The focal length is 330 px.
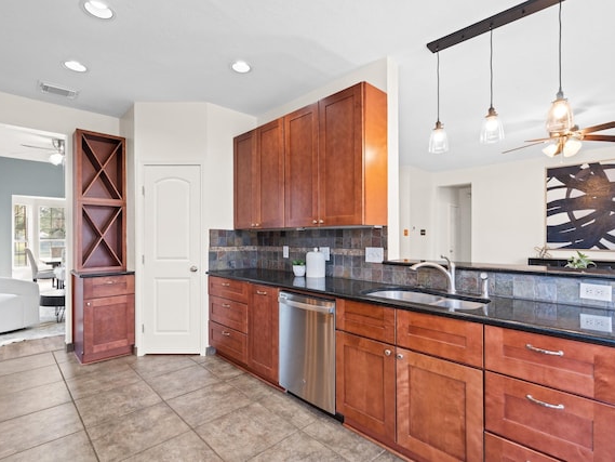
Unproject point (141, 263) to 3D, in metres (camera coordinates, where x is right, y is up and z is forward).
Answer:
(-1.74, -0.34, 3.49)

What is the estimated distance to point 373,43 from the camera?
235cm

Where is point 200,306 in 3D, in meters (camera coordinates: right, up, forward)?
(-1.12, -0.79, 3.47)

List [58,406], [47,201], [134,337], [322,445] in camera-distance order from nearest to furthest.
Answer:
1. [322,445]
2. [58,406]
3. [134,337]
4. [47,201]

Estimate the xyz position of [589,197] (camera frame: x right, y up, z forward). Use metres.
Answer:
(4.56, 0.54, 5.17)

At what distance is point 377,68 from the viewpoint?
259 centimetres

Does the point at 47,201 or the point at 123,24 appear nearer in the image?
the point at 123,24

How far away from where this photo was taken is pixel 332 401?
2.22 meters

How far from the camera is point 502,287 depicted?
1.95m

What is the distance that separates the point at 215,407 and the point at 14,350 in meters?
2.82

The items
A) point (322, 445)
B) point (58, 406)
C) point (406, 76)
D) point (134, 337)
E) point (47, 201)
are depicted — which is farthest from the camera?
point (47, 201)

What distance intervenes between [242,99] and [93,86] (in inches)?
53.5

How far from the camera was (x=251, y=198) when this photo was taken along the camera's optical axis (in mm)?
3432

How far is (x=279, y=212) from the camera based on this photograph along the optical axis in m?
3.09

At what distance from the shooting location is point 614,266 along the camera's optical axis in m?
4.73

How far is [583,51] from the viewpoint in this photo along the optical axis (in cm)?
248

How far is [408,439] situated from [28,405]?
8.92 feet

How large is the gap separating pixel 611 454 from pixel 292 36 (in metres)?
2.76

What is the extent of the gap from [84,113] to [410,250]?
5.79 m

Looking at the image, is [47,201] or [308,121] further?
[47,201]

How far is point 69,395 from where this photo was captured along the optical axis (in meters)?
2.64

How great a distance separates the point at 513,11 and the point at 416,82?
113 cm

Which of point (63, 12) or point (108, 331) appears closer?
point (63, 12)
